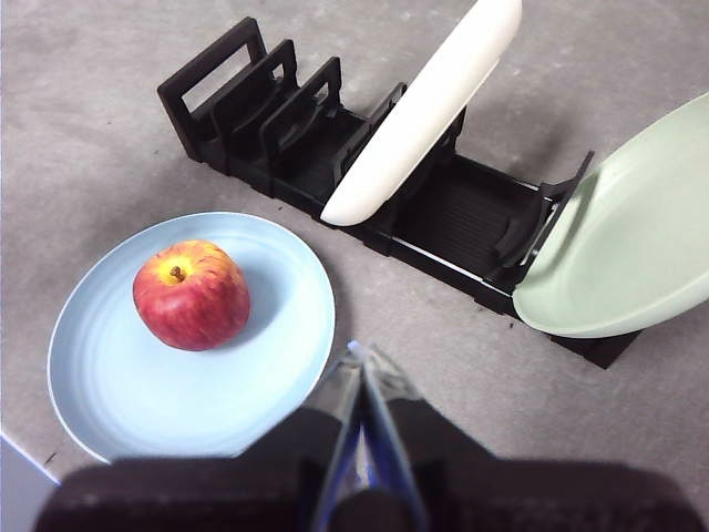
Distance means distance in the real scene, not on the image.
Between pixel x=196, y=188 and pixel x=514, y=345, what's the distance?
30.4 cm
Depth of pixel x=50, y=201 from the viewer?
45.2 cm
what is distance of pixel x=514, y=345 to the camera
36.0 cm
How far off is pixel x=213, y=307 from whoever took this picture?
31.5 cm
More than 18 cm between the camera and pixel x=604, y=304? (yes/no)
yes
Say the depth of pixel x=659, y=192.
33.6 cm
